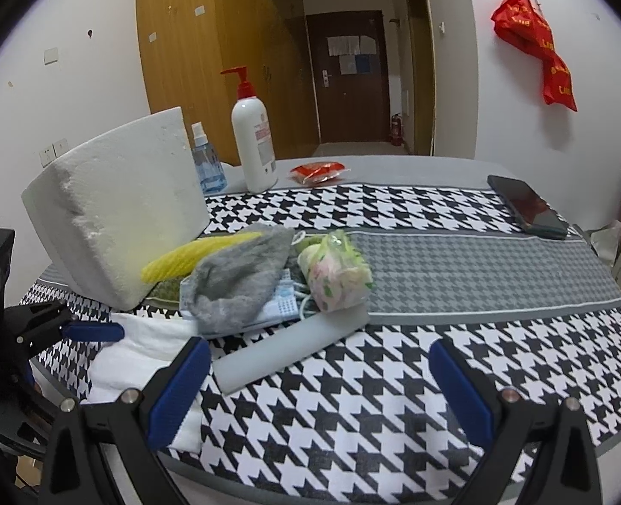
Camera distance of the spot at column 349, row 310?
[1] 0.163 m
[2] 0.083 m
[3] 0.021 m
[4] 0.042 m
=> 1
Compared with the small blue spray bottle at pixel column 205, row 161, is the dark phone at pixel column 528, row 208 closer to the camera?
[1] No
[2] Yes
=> 2
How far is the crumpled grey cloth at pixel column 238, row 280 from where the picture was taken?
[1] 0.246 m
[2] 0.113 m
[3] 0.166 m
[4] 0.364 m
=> 3
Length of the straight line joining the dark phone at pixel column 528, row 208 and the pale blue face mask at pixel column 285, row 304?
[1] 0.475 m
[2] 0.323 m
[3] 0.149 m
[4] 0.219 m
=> 2
